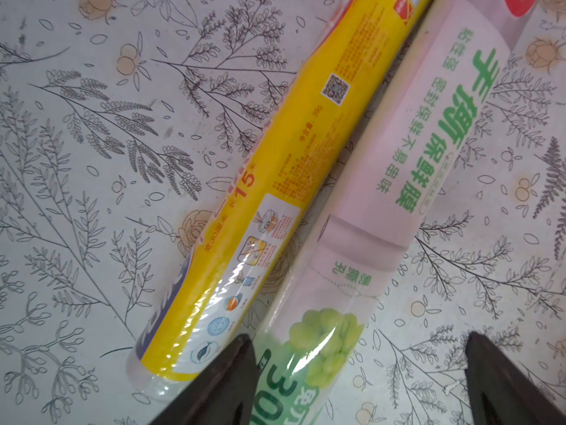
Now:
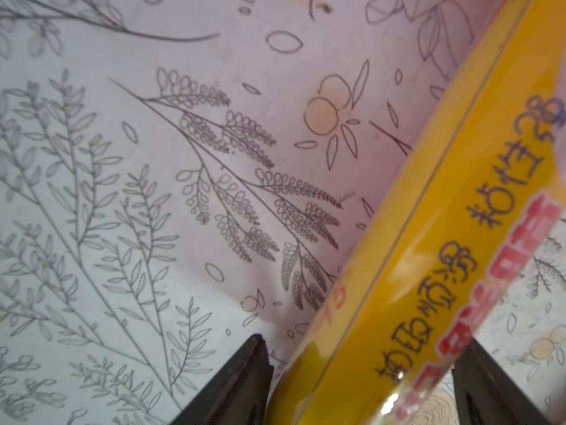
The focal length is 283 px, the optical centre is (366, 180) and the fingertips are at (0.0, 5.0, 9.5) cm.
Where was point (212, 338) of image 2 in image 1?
[101, 217]
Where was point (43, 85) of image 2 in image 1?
[1, 97]
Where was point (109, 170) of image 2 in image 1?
[32, 127]
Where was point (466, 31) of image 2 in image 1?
[183, 0]
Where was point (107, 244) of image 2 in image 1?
[35, 169]
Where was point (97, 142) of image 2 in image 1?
[25, 114]
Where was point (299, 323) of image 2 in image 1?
[152, 193]
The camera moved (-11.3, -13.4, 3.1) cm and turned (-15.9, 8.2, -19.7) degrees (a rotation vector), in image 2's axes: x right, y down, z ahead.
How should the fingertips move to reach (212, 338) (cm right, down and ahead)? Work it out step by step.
Match in image 1: (101, 217)
Lens distortion: small
Without the rotation = (101, 217) rotated by (15.9, -8.2, 19.7) degrees = (14, 17)
Disparity in y = 17 - 338 = -321 px
Pixels from centre = 17 - 180 = -163 px
Depth = (focal length * move down - pixels from centre * move ahead) / disparity = (283 * (-13.4) - (-163) * 3.1) / (-321) = (-3792.2 - (-505.3)) / (-321) = -3286.9 / (-321) = 10.2 cm
Right of the camera: about -5.5 cm
Down from the camera: about 5.3 cm
From the fingertips = (right, down, depth) - fingertips = (-5.5, 5.3, 10.2) - (0.0, 5.0, 9.5) = (-5.5, 0.3, 0.7) cm
If I closed now, would that point be between the fingertips? no
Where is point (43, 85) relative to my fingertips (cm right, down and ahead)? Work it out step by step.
Match in image 1: (1, 97)
Lens distortion: small
Without the rotation = (1, 97) rotated by (15.9, -8.2, 19.7) degrees = (-158, -243)
Disparity in y = -243 - 85 = -328 px
Pixels from centre = -243 - 180 = -423 px
Depth = (focal length * move down - pixels from centre * move ahead) / disparity = (283 * (-13.4) - (-423) * 3.1) / (-328) = (-3792.2 - (-1311.3)) / (-328) = -2480.9 / (-328) = 7.6 cm
Right of the camera = (x - centre x) * depth / focal length = (43 - 366) * 7.6 / 283 = -8.7 cm
Down from the camera = (y - centre y) * depth / focal length = (85 - 180) * 7.6 / 283 = -2.6 cm
From the fingertips = (right, down, depth) - fingertips = (-8.7, -2.6, 7.6) - (0.0, 5.0, 9.5) = (-8.7, -7.6, -1.9) cm
If I closed now, would that point be between the fingertips? no
